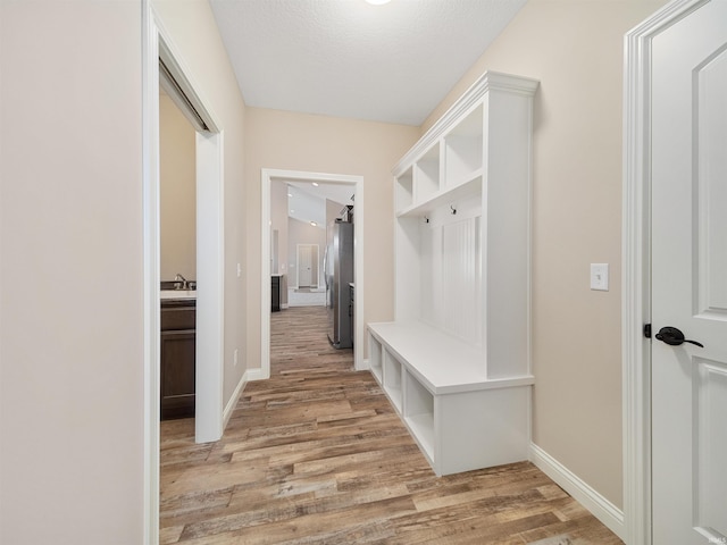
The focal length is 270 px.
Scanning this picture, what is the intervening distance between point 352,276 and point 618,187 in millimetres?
3023

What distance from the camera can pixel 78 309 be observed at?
2.38 ft

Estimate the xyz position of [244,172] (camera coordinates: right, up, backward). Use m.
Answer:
(-1.19, 1.01, -2.76)

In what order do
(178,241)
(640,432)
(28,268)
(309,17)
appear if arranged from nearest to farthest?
(28,268) < (640,432) < (309,17) < (178,241)

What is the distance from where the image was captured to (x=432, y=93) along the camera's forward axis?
2646mm

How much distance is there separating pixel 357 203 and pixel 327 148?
674 mm

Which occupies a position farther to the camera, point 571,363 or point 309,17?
point 309,17

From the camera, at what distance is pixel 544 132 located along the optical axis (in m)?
1.58

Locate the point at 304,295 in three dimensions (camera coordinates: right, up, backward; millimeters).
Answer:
(-2182, -868, -10250)

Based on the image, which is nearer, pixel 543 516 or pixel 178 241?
pixel 543 516

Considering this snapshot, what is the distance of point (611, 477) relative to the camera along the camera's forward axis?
1.26 meters

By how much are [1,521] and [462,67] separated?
10.6 feet

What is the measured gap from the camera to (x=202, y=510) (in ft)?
4.43

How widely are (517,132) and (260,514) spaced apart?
2473 mm

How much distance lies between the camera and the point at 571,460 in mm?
1433

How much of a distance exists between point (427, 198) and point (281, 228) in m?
6.84

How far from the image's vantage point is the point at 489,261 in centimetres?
163

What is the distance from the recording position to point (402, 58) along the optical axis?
2184 millimetres

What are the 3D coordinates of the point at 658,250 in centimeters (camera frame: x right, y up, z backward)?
(117, 9, -109)

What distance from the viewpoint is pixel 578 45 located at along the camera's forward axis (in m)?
1.39

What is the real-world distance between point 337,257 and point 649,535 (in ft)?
11.4

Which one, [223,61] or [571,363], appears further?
[223,61]

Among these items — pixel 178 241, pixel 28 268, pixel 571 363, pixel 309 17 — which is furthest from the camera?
pixel 178 241
